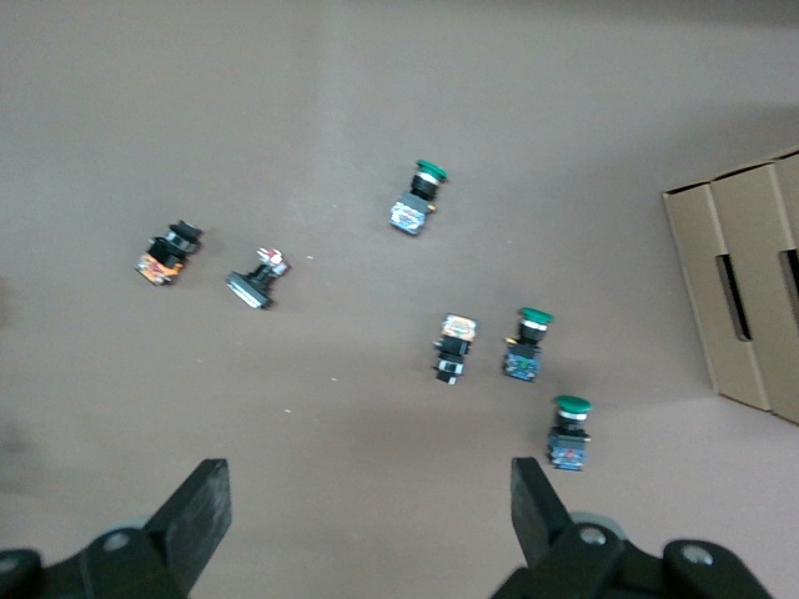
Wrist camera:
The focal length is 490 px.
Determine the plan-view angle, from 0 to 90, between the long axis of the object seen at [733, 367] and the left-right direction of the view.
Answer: 74 degrees
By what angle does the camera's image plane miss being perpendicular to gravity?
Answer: 4 degrees
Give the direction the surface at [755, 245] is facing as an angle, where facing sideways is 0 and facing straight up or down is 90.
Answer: 2 degrees
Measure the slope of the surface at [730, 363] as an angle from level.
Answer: 89 degrees
